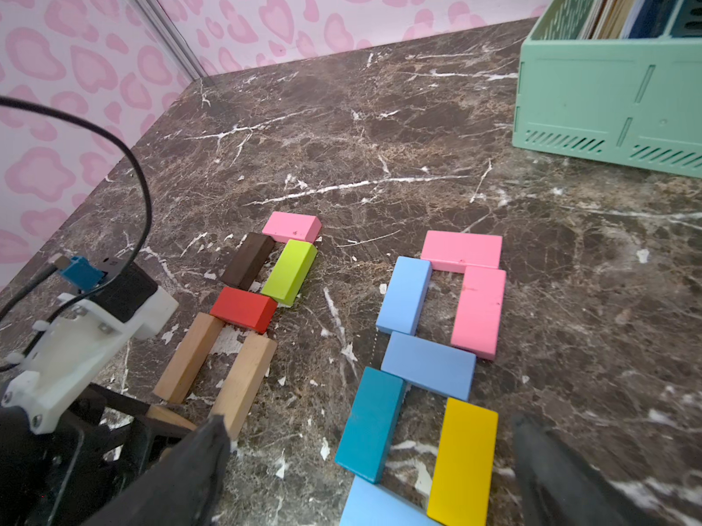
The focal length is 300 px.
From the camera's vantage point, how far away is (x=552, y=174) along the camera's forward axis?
25.4 cm

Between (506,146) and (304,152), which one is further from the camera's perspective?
(304,152)

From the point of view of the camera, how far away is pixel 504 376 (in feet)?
0.632

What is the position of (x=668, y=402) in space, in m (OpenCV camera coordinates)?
(0.181, 0.074, 0.156)

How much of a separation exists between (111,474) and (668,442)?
0.305 metres

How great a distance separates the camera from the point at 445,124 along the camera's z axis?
13.30 inches

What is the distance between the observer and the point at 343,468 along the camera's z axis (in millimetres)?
202

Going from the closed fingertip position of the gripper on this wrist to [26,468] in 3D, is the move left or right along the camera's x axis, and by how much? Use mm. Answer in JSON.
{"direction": "left", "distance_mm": 165}

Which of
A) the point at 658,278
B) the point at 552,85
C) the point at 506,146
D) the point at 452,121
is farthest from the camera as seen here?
the point at 452,121

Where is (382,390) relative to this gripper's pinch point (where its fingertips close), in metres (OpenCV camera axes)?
(0.016, 0.031, 0.108)

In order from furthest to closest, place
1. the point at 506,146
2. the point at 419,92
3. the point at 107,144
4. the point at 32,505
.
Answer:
the point at 107,144 > the point at 419,92 > the point at 506,146 > the point at 32,505

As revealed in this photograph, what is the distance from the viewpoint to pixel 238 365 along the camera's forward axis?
0.842 feet

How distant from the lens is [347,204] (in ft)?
1.080

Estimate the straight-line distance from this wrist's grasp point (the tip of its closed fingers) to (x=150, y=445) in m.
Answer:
0.152

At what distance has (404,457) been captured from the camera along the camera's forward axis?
0.192 m

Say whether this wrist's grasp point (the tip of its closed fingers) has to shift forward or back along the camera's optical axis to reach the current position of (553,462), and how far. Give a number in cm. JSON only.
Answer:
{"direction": "back", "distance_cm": 2.4}

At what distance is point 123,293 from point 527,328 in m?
0.269

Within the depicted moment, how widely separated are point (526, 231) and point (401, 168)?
0.145 m

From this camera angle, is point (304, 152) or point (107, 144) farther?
point (107, 144)

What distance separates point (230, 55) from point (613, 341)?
0.826 meters

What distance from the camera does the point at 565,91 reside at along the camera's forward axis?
0.721 feet

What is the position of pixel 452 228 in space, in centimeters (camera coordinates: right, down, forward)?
(9.4, -2.9, 26.5)

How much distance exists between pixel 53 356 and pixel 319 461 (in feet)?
0.556

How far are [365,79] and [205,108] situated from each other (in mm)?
349

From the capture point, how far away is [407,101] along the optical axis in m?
0.387

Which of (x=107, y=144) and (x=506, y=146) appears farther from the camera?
(x=107, y=144)

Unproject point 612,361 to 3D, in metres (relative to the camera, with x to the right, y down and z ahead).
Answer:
(0.164, 0.058, 0.175)
